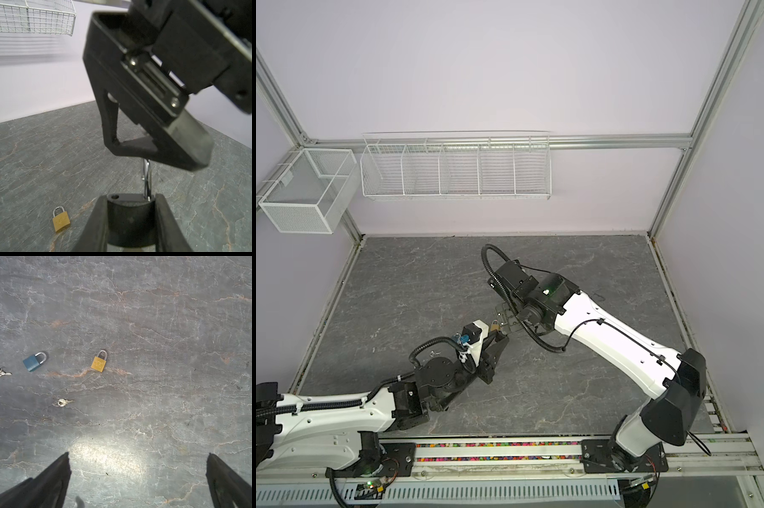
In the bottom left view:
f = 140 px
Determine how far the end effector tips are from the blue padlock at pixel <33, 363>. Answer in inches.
11.6 inches
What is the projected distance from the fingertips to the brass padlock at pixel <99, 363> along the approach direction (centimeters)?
22.0 centimeters
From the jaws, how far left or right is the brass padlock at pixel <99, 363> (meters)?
0.077 meters left
